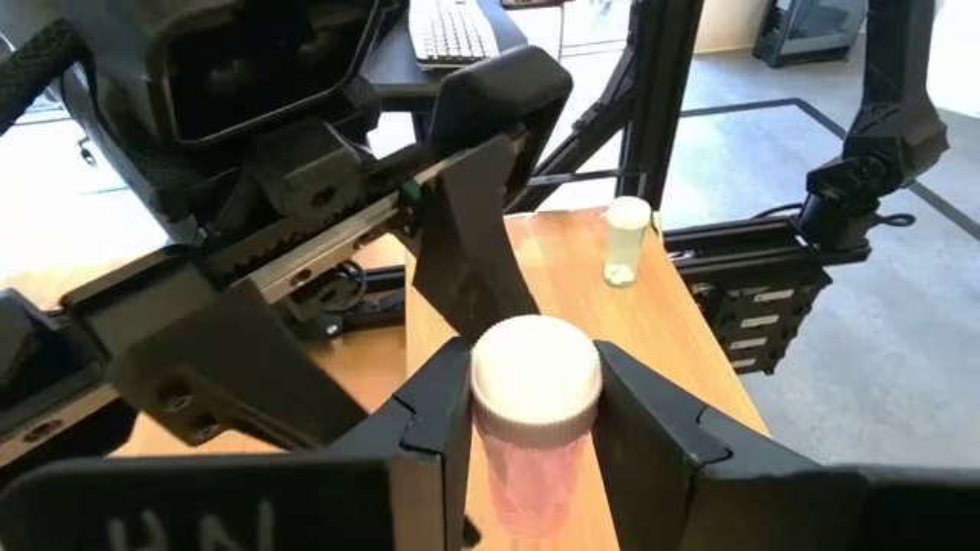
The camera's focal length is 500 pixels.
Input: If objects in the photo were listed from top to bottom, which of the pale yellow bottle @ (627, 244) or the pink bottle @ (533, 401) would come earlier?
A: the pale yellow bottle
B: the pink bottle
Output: A
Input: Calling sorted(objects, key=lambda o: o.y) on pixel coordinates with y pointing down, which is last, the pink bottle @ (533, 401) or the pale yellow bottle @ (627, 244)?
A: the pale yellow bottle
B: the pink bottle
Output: B
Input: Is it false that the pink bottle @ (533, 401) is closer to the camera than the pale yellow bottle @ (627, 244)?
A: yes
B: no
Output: B
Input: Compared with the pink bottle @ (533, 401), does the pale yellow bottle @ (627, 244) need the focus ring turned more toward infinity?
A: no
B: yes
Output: B
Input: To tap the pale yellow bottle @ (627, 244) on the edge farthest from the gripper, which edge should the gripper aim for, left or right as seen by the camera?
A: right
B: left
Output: A
